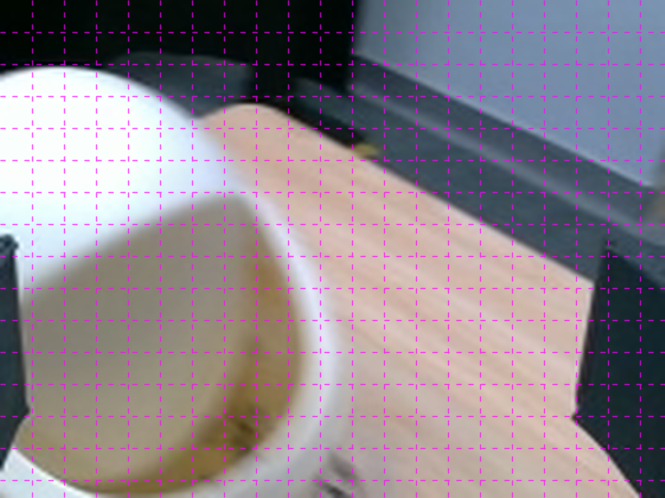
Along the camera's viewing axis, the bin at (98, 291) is 19.6 centimetres out.
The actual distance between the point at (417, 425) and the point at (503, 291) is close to 12.3 centimetres.
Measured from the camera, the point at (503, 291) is 49.3 centimetres away.
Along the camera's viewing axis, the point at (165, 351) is 22.0 centimetres out.
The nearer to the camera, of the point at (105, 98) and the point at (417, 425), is the point at (105, 98).
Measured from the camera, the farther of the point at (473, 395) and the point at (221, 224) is the point at (473, 395).
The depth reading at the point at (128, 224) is 19.5 centimetres.
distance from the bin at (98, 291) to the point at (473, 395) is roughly 27.0 centimetres
